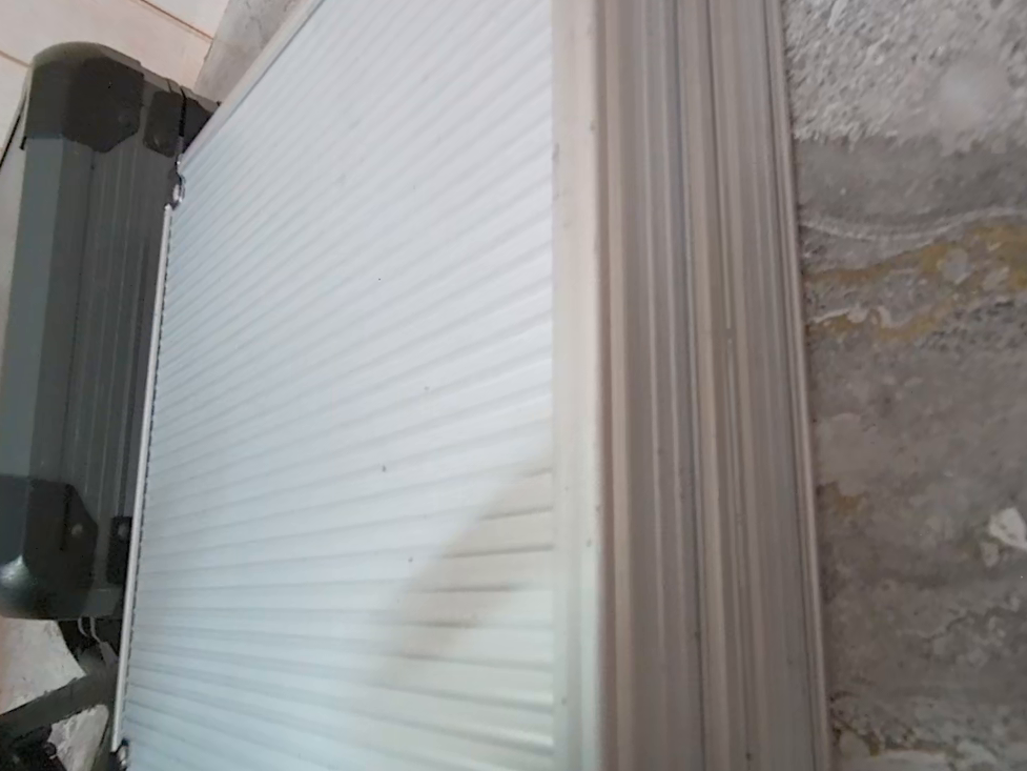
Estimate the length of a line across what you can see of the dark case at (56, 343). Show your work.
Physical span ≈ 20.9 cm
Edges: (7, 614), (109, 51)
Span in pixels = √((109 - 7)² + (614 - 51)²) = 572 px
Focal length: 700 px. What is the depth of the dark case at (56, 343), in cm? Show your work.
Distance = focal length × physical span / span in pixels = 700 × 20.9 / 572 = 25.6 cm
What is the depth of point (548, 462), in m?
0.100
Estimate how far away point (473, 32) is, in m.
0.129
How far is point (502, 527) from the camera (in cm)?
10.6
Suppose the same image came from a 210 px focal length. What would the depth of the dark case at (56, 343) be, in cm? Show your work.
Distance = focal length × physical span / span in pixels = 210 × 20.9 / 572 = 7.7 cm
